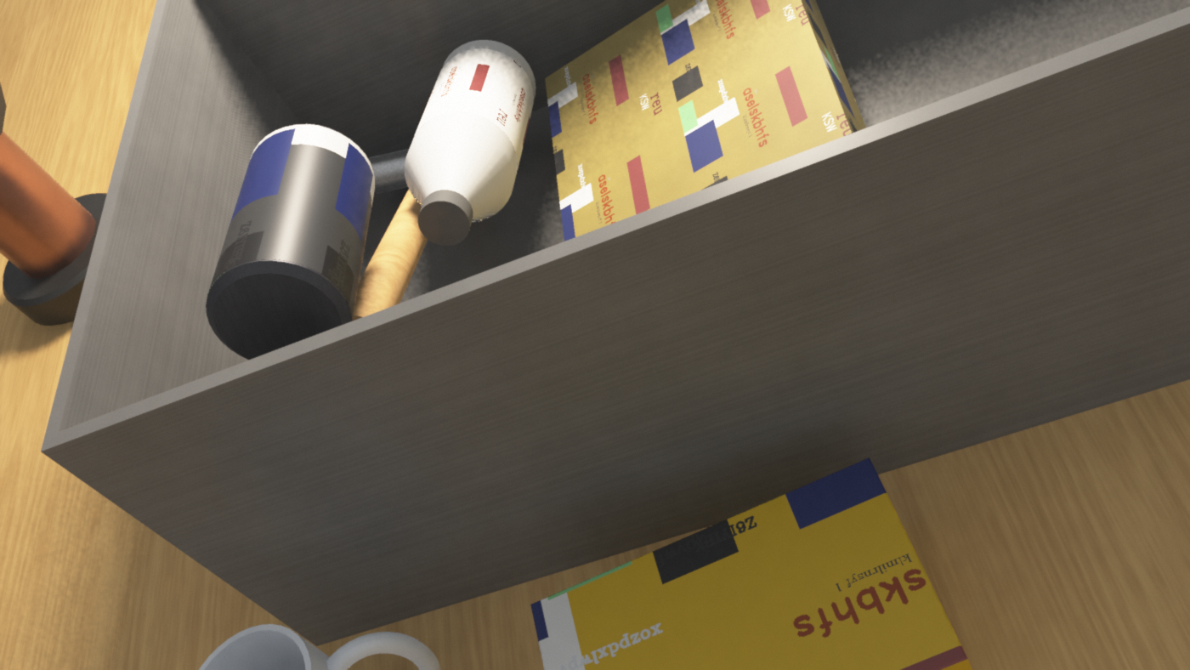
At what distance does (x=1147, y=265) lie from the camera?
501mm

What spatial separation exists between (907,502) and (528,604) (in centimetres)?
20.8

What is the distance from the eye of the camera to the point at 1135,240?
0.488m

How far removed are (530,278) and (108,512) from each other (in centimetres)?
49.1

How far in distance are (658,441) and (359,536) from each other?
16.2cm

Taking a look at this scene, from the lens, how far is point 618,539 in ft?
2.046

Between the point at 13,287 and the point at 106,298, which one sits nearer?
the point at 106,298

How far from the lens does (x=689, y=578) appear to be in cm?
53.3

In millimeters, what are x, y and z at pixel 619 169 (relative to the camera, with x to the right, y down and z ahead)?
(15, -102, 724)

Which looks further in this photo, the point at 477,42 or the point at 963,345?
the point at 477,42

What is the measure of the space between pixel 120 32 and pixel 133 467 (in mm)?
891

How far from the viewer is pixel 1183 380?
567 millimetres

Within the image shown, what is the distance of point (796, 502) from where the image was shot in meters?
0.535

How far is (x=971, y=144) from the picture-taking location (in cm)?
44.0

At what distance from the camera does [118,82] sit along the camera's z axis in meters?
1.208

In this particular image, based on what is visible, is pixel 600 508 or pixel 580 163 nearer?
pixel 600 508

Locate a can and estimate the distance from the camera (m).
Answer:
(292, 241), 0.536 m

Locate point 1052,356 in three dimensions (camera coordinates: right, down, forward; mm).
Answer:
(211, 10, 542)
